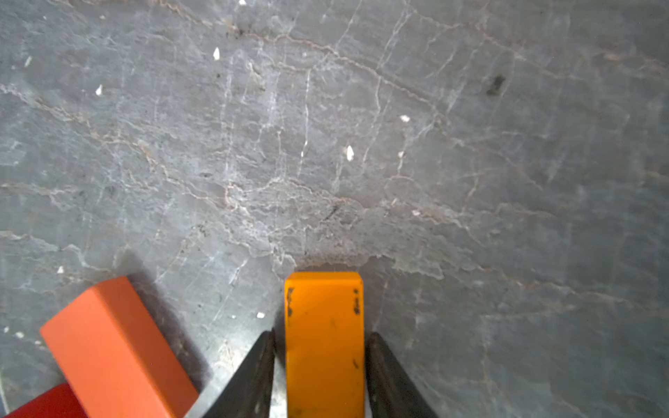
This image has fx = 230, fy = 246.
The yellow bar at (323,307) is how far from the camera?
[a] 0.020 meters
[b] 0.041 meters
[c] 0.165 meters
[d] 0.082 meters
[d] 0.082 meters
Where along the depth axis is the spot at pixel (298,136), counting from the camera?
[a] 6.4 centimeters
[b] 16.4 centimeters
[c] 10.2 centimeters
[c] 10.2 centimeters
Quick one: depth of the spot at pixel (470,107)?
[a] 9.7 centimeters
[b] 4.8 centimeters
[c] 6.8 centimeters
[a] 9.7 centimeters
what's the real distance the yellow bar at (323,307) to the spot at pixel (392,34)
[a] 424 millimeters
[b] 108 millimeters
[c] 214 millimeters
[b] 108 millimeters
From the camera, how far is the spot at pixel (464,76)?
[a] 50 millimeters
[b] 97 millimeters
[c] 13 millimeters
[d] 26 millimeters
[b] 97 millimeters
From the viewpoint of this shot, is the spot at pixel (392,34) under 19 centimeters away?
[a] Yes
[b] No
[a] Yes
